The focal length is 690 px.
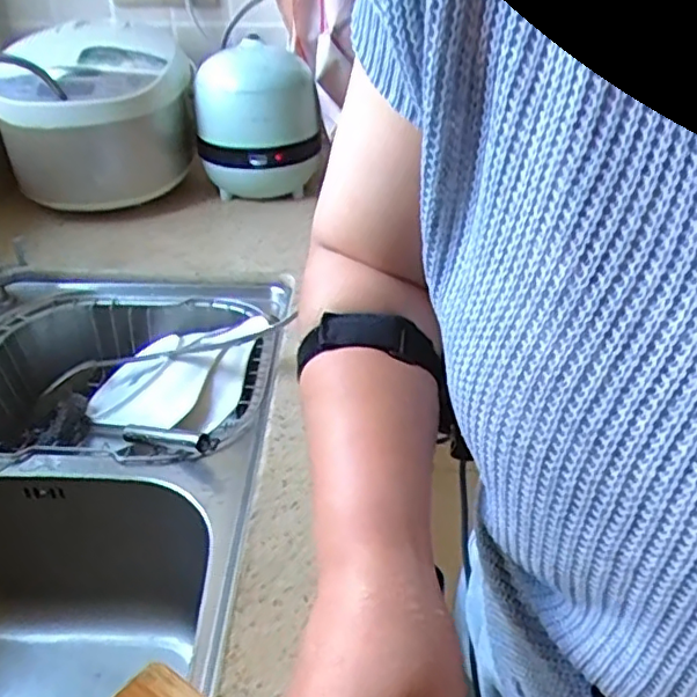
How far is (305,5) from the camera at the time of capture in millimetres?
1072

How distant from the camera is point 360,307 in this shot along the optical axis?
372mm

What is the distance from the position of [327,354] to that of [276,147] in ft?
2.215

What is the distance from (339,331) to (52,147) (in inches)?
29.81

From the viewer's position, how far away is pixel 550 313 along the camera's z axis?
23.0 cm

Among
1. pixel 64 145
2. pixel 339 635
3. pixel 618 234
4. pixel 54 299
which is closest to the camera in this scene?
pixel 618 234

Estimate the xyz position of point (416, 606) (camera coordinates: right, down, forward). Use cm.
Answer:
(2.6, 10.0, 26.9)

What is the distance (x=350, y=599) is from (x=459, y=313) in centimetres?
12.3

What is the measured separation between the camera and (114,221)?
0.975 m

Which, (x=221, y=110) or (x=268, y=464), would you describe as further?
(x=221, y=110)

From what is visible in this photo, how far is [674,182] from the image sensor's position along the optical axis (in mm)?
207

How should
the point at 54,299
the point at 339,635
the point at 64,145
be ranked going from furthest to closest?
the point at 64,145 > the point at 54,299 > the point at 339,635

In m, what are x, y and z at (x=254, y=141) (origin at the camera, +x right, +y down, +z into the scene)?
(-0.130, -0.286, 0.953)

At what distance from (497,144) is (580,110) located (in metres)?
0.035

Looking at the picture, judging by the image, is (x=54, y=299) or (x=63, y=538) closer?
(x=63, y=538)

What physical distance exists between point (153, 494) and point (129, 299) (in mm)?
322

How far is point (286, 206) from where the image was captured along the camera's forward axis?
1.027 metres

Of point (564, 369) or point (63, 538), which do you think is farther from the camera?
point (63, 538)

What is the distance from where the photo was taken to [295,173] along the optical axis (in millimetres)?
1033

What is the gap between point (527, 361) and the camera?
0.236 m

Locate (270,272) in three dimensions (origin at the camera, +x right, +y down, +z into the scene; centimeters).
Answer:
(-9.8, -9.5, 86.3)

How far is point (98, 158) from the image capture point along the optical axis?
1030 millimetres

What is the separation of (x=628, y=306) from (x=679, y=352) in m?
0.021
